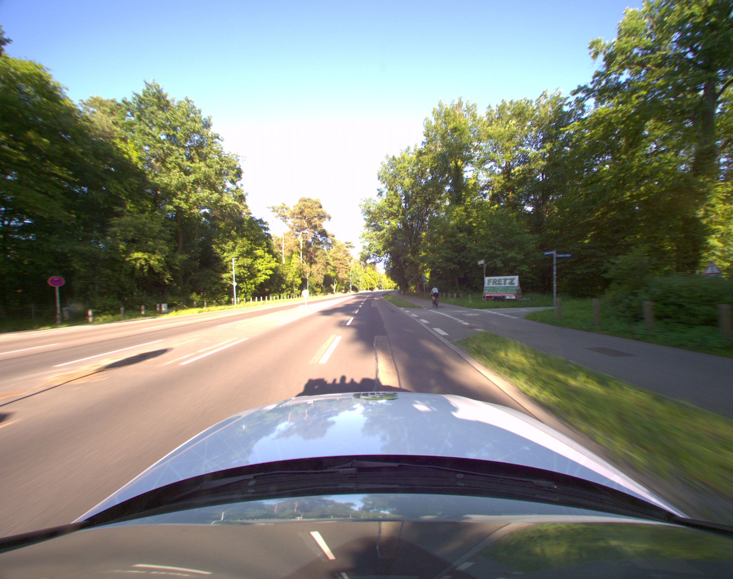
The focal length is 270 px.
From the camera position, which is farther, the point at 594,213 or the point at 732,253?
the point at 732,253

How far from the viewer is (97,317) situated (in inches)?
737

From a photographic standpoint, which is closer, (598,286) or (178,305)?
(598,286)

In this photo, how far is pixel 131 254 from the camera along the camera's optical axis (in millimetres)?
20559

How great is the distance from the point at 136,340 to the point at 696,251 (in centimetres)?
3445

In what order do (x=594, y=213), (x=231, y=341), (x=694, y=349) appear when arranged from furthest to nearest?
(x=594, y=213)
(x=231, y=341)
(x=694, y=349)

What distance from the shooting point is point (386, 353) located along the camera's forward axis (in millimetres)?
6471

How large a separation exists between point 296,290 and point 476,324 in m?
46.7

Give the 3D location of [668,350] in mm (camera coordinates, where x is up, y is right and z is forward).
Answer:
(-1343, 6442, 5948)

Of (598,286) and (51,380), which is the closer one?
(51,380)

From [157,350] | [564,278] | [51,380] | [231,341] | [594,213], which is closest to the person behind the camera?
[51,380]

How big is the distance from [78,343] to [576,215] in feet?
109

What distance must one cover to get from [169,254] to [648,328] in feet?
99.5

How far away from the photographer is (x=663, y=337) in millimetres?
6744

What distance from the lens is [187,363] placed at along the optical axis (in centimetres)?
595

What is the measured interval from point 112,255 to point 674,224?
37.5 m

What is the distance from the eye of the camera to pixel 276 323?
507 inches

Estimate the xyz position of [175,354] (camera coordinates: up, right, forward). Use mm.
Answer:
(-1631, -4879, 6834)

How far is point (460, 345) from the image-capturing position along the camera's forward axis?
23.7 feet

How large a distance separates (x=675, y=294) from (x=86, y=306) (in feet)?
96.8

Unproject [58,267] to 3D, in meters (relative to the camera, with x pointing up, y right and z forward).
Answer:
(1.49, -23.57, 20.67)

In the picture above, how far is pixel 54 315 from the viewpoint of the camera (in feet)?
107

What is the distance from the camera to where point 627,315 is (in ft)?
28.5
